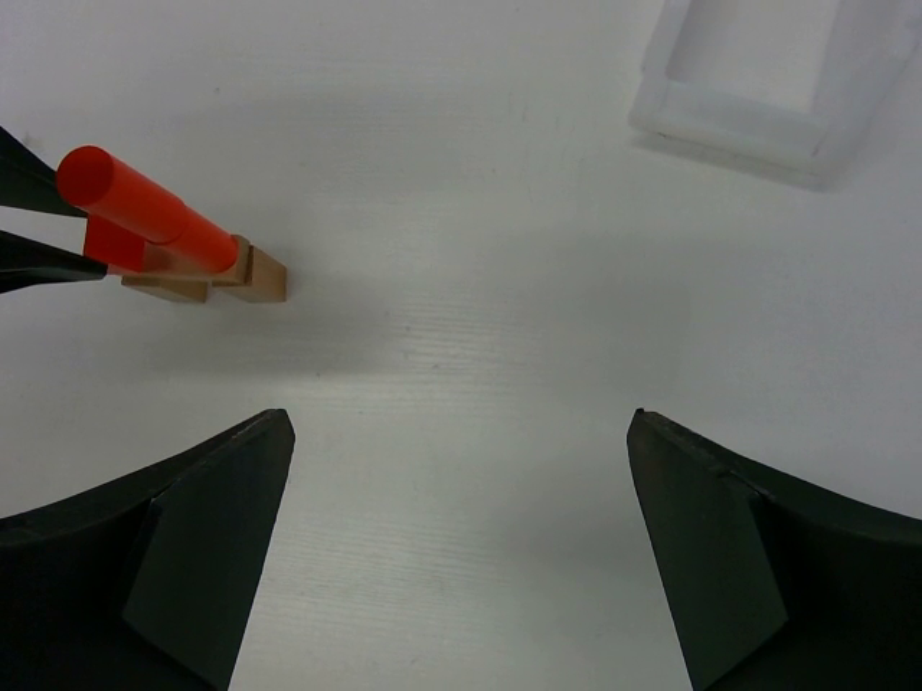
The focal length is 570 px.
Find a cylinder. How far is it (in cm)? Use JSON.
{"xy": [97, 183], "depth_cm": 21.2}
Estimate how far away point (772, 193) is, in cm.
34.8
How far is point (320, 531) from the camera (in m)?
0.348
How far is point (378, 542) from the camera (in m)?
0.345
